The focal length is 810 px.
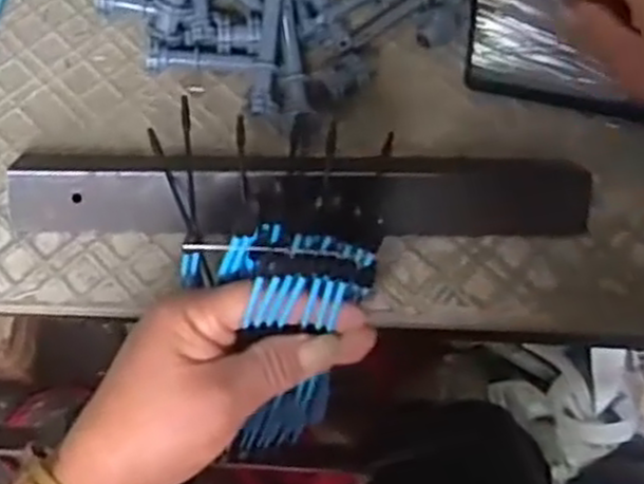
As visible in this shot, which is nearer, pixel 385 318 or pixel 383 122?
pixel 385 318

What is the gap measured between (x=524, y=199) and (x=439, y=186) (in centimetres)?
5.1

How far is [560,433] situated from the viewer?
0.99m

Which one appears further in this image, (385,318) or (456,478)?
(456,478)

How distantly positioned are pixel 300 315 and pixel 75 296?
14.5cm

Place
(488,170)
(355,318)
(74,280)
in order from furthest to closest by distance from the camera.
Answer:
(488,170) > (74,280) > (355,318)

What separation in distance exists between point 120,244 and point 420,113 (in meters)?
0.20

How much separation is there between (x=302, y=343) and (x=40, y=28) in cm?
28.2

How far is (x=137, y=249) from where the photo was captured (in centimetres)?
43.4

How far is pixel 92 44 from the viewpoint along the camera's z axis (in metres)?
0.48

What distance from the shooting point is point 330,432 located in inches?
42.41

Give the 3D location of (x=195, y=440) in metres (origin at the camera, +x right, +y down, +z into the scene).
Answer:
(-0.050, 0.078, 0.320)

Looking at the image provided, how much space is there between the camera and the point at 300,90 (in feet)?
1.54

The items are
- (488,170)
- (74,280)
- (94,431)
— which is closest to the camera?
(94,431)

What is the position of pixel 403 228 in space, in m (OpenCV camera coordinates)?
(0.044, -0.008, 0.453)

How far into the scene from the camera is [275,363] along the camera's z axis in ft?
1.09

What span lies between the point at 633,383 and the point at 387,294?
0.64 metres

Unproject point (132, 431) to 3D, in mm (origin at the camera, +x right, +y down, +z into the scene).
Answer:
(-75, 74, 315)

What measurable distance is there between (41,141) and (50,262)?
77 millimetres

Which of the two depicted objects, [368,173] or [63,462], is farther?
[368,173]

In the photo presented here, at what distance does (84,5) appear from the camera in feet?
1.61

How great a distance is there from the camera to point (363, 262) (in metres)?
0.33

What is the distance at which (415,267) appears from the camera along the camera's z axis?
1.478 ft
